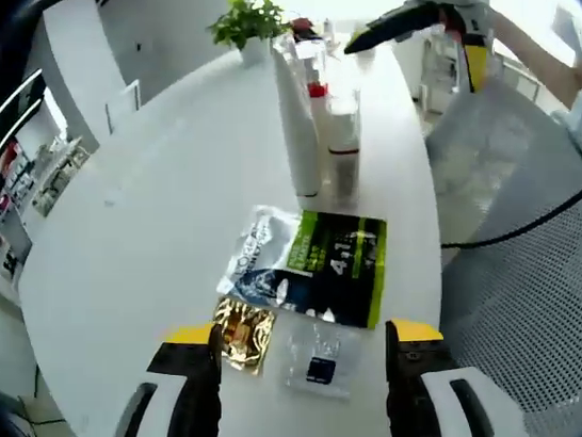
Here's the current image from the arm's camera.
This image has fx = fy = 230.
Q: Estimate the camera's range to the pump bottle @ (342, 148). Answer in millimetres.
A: ~189 mm
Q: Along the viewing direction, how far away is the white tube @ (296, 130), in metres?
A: ~0.172 m
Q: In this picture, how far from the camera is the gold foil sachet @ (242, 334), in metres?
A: ~0.189 m
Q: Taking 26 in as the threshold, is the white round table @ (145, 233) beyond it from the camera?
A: nope
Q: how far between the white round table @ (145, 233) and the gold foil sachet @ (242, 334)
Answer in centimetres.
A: ~22.3 cm
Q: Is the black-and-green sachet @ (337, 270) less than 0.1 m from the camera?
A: nope
